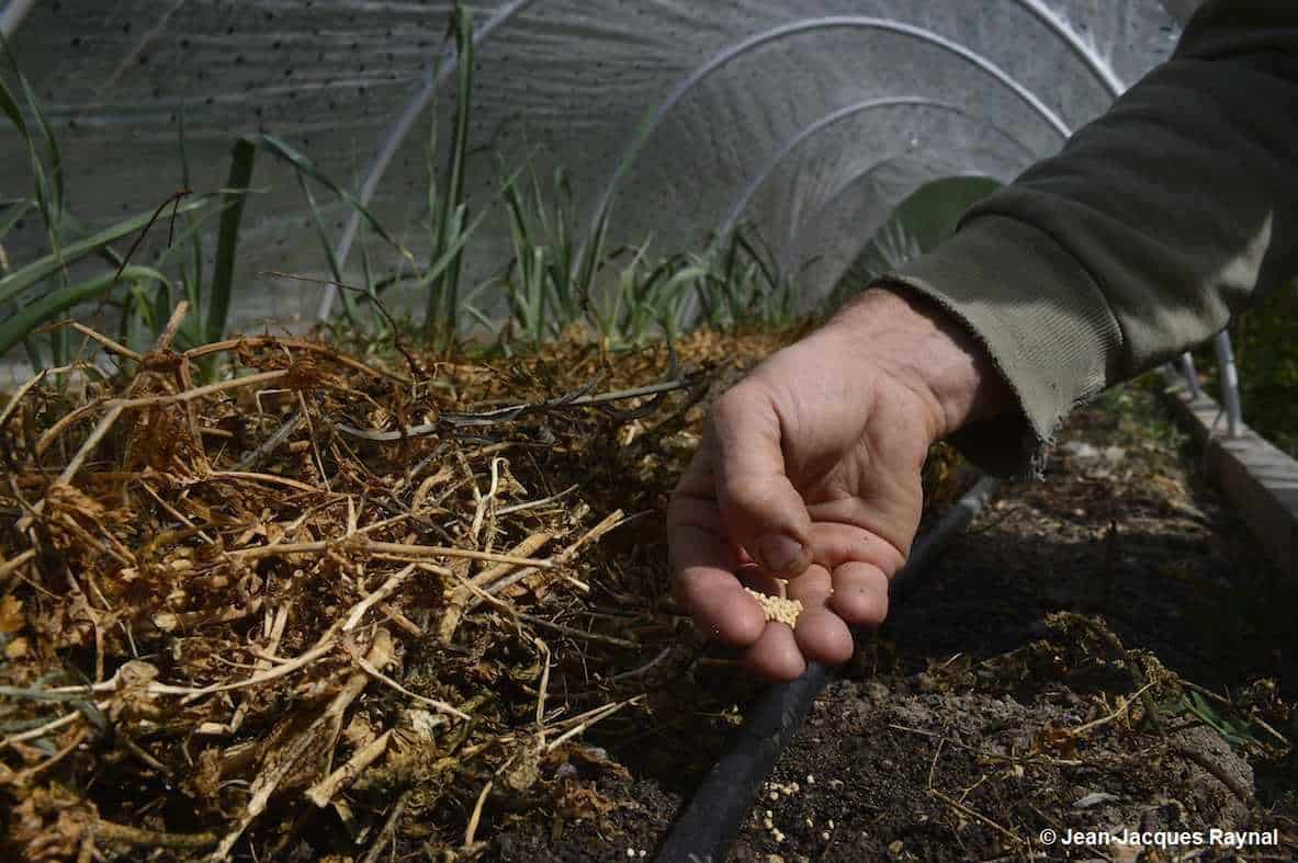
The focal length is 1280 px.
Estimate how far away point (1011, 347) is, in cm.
76.8
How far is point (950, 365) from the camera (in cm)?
77.4
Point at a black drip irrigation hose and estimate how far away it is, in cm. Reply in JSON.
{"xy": [786, 718], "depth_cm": 67.2}
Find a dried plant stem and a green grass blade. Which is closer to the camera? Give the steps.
Dried plant stem: pixel (391, 549), depth ≈ 62.1 cm
Green grass blade: pixel (229, 236), depth ≈ 92.8 cm
Comparison: 62.1 < 92.8
Answer: dried plant stem
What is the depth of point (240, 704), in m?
0.58
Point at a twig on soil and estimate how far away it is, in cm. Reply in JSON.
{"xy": [508, 412], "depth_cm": 75.2}
